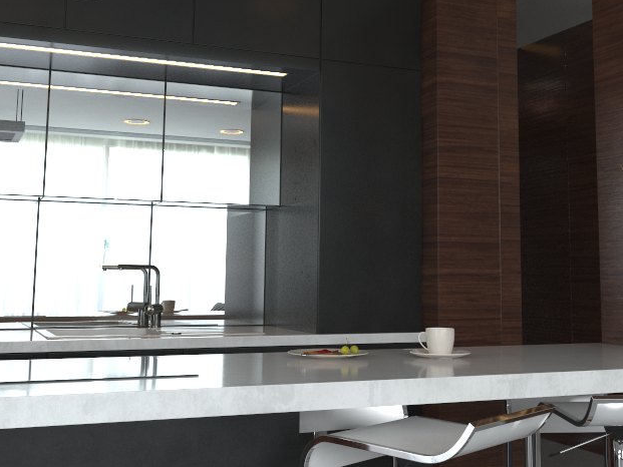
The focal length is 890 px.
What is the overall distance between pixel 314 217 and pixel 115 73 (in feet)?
3.54

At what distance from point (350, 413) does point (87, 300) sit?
73.6 inches

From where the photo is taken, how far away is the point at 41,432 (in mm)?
2009

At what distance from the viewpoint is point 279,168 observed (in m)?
4.18

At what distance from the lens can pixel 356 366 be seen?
241cm

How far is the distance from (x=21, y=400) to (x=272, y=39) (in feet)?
7.33

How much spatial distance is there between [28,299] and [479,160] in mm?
2053

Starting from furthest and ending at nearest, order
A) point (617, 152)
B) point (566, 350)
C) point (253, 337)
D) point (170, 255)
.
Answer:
point (170, 255) → point (253, 337) → point (617, 152) → point (566, 350)

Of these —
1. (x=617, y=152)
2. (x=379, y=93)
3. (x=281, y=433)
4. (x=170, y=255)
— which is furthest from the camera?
(x=170, y=255)

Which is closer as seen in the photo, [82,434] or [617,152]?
[82,434]

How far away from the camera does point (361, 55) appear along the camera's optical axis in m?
3.83

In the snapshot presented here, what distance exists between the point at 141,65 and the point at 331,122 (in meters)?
0.83

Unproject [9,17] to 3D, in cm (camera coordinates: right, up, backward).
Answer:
(-112, 81, -330)

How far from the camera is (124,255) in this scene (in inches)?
161

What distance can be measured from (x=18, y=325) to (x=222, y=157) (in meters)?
1.13

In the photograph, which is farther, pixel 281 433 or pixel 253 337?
pixel 253 337

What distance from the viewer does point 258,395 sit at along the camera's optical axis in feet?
6.49

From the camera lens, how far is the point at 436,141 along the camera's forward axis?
380 centimetres

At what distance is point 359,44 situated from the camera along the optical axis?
3.83 meters

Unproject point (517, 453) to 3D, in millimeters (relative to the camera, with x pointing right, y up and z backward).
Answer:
(887, -944, -3875)

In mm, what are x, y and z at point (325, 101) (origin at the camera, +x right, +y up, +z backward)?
(60, 565, -3758)

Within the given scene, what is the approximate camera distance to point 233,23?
3617 mm

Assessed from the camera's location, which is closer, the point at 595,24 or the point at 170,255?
the point at 595,24
